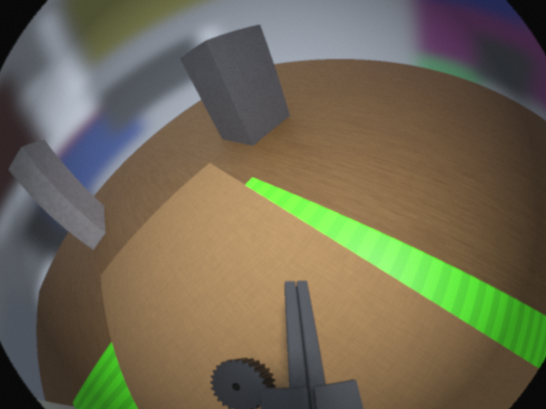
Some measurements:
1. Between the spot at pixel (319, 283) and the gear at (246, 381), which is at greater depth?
spot at pixel (319, 283)
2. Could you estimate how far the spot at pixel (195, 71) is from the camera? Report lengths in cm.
124.4
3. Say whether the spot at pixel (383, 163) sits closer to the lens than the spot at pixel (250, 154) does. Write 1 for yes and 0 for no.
1
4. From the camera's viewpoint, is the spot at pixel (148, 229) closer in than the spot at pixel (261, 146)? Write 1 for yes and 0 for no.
1
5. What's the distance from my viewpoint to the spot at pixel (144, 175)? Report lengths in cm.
213.4
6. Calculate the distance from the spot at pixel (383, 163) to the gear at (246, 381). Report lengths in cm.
127.3
